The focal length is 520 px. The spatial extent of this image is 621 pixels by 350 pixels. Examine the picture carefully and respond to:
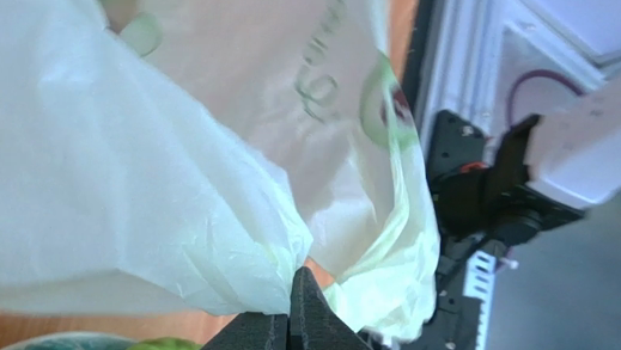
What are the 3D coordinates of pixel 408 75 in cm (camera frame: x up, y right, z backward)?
(10.2, 10.2, -55.1)

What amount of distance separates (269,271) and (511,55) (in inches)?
23.12

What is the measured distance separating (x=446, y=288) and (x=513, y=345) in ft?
0.395

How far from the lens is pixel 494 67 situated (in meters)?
0.612

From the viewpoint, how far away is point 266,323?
0.097 metres

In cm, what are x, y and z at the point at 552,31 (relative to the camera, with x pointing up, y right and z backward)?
(18.4, 31.2, -69.1)

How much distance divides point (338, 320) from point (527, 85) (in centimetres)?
61.0

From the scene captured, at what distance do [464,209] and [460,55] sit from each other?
0.649 feet

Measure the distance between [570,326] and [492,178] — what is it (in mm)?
282

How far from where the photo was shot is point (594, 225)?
659 mm

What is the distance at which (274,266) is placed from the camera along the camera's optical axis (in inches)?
5.15

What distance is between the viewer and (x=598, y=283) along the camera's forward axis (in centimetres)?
64.1

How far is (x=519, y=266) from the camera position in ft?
1.865

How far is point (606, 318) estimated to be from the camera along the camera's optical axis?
63.6cm

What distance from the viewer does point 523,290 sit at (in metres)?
0.565

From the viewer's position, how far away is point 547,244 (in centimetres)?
60.1

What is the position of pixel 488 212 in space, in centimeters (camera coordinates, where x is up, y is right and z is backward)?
(-3.2, 15.1, -44.1)

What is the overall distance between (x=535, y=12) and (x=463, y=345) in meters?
0.435
